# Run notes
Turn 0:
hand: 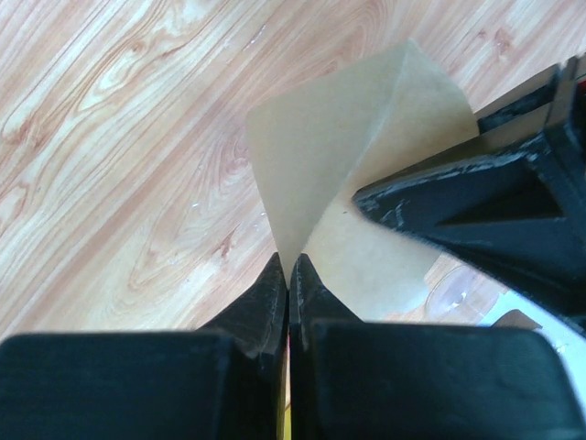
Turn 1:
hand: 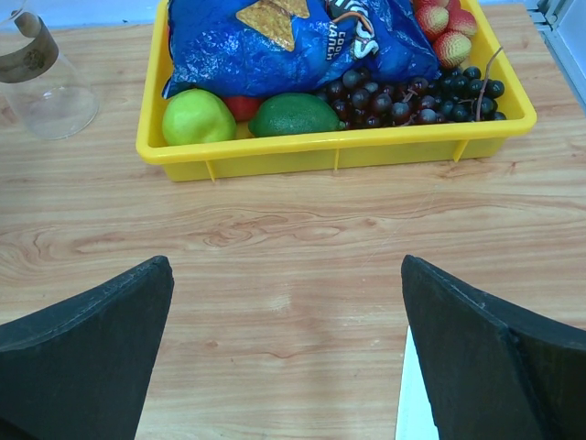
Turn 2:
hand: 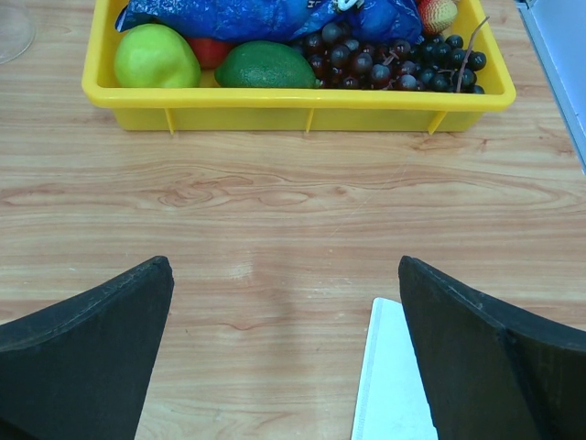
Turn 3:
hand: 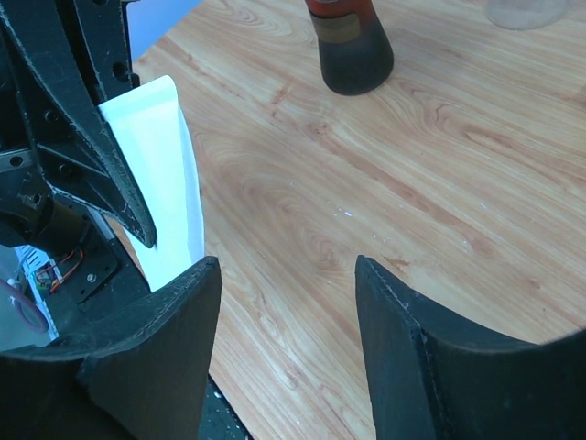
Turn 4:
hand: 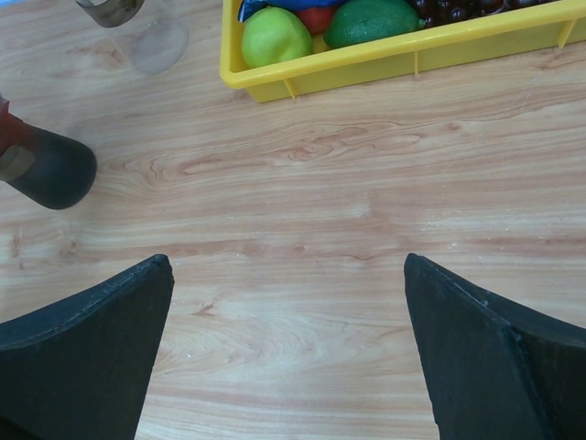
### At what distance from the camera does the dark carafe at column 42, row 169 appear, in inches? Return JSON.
{"value_in": 17}

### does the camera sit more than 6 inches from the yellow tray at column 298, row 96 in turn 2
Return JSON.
{"value": true}

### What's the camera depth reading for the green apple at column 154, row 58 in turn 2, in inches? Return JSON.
{"value_in": 12}

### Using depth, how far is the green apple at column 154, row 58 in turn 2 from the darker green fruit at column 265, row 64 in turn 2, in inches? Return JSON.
{"value_in": 4}

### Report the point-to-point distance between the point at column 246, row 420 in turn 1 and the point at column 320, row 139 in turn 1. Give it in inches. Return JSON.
{"value_in": 9}

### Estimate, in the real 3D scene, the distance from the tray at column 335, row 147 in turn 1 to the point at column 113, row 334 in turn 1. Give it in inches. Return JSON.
{"value_in": 11}

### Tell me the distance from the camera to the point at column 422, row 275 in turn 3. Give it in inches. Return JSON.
{"value_in": 14}

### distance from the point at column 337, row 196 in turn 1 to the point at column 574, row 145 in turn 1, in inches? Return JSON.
{"value_in": 10}

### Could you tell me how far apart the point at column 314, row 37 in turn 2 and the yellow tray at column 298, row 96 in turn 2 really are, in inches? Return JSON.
{"value_in": 3}

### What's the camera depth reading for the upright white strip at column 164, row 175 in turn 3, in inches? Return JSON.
{"value_in": 7}

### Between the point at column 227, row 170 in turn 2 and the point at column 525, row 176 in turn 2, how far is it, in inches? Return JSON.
{"value_in": 12}

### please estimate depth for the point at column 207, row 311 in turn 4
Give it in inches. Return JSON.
{"value_in": 15}

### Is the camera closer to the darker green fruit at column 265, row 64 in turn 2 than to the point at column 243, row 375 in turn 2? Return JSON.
{"value": false}

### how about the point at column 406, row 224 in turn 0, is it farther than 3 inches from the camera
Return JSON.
{"value": true}

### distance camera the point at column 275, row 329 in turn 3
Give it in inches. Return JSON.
{"value_in": 15}

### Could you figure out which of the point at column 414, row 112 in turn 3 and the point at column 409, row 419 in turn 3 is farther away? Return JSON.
{"value": "point at column 414, row 112 in turn 3"}

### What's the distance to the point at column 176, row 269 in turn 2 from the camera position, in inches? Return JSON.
{"value_in": 12}

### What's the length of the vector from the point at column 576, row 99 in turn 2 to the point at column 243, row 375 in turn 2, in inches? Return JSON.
{"value_in": 21}

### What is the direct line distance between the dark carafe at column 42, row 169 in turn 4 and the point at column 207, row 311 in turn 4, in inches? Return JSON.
{"value_in": 9}

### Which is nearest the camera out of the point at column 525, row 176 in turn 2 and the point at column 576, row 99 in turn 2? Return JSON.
{"value": "point at column 525, row 176 in turn 2"}

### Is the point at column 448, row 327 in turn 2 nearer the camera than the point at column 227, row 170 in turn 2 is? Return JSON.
{"value": true}

